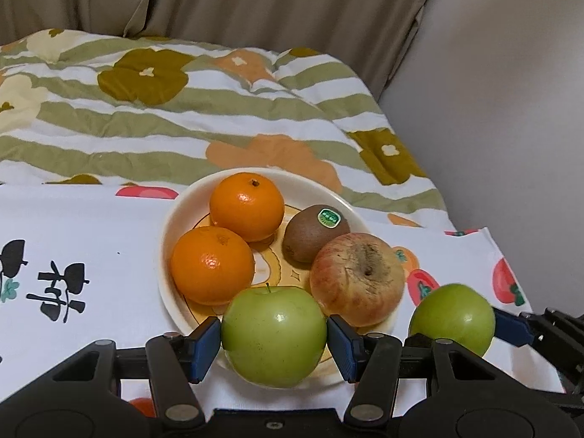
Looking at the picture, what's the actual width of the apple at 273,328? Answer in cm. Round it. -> Roughly 5 cm.
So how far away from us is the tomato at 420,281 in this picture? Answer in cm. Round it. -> Maybe 32 cm.
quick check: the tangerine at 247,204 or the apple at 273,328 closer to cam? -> The closer one is the apple.
